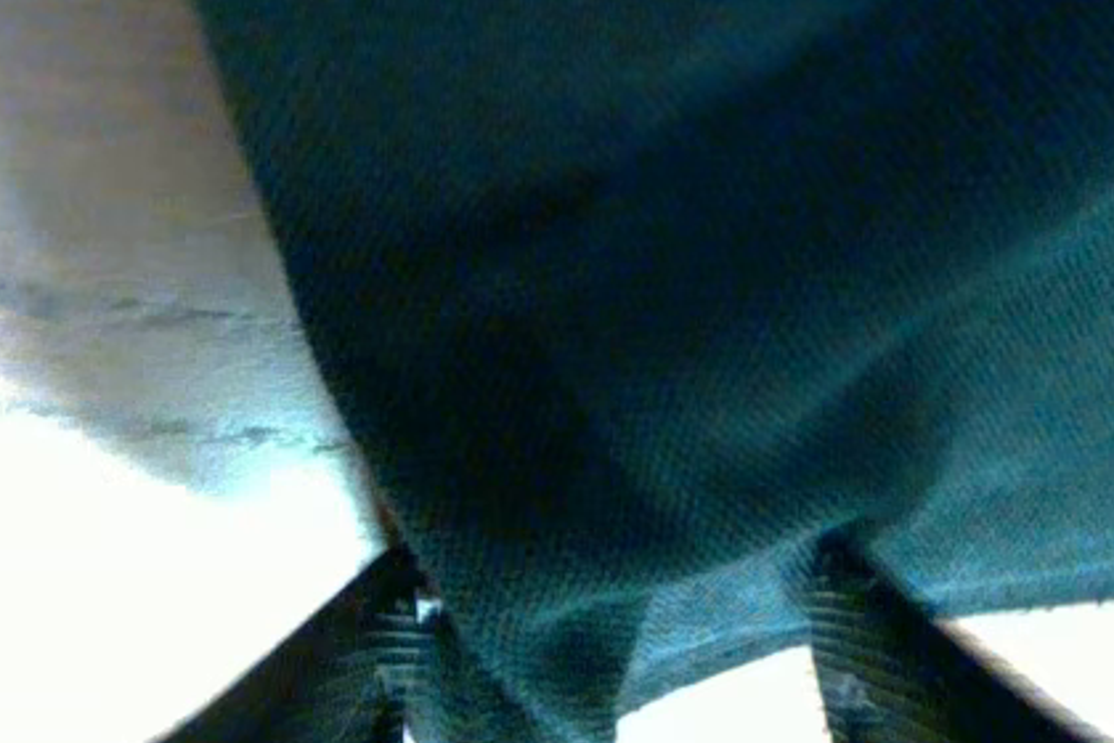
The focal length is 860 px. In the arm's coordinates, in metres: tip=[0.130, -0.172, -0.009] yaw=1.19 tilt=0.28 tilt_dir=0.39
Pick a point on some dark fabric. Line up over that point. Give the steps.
Dark fabric: at (855, 149)
Going straight down, the gripper lands at: (607, 590)
Gap right in the picture ≈ 0.020 m
Gap up in the picture ≈ 0.053 m
Picture right, in the arm's axes = (cos(yaw), sin(yaw)) = (cos(1.19), sin(1.19)) = (0.372, 0.928)
Picture up, in the arm's axes = (-sin(yaw), cos(yaw)) = (-0.928, 0.372)
Move = gap right * picture right + gap up * picture up = 0.020 * (0.372, 0.928) + 0.053 * (-0.928, 0.372) = (-0.042, 0.038) m
Target = tip + move = (0.130, -0.172) + (-0.042, 0.038) = (0.088, -0.134) m
Distance to move = sqrt((-0.042)^2 + 0.038^2) = 0.057 m
Lined up already (within 0.02 m)? 0.057 >= 0.02, so no
